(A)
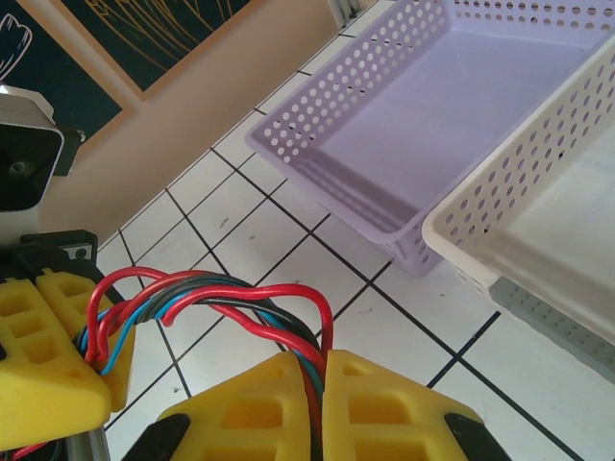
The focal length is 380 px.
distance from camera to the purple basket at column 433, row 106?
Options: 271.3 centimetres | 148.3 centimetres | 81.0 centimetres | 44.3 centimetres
44.3 centimetres
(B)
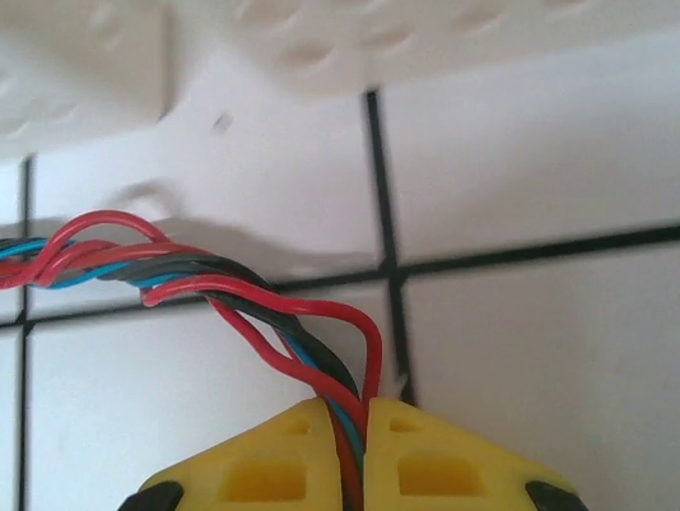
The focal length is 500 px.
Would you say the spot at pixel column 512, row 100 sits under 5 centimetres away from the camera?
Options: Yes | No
No
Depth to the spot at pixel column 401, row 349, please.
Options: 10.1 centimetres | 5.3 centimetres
10.1 centimetres
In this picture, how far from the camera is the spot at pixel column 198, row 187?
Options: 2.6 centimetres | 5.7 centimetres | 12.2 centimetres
12.2 centimetres
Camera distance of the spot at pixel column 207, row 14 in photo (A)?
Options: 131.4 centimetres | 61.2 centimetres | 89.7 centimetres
61.2 centimetres
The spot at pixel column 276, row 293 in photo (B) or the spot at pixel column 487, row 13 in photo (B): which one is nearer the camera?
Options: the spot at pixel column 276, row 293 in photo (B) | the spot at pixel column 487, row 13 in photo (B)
the spot at pixel column 487, row 13 in photo (B)
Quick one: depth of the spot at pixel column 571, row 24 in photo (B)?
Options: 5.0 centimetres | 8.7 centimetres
8.7 centimetres
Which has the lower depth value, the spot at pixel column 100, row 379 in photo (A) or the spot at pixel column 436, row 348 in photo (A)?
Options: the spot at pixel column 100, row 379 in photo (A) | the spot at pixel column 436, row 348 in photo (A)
the spot at pixel column 100, row 379 in photo (A)
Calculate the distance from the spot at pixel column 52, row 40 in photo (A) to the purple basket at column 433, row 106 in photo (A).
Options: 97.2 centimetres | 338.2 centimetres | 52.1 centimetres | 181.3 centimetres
52.1 centimetres
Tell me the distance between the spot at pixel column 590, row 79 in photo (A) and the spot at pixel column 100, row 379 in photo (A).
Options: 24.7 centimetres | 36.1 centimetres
36.1 centimetres
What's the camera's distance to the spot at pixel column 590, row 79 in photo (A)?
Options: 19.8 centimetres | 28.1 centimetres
28.1 centimetres
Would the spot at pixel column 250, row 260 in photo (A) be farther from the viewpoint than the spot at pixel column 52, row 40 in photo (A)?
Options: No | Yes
No
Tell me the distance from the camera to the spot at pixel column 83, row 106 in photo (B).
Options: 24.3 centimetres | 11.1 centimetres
11.1 centimetres
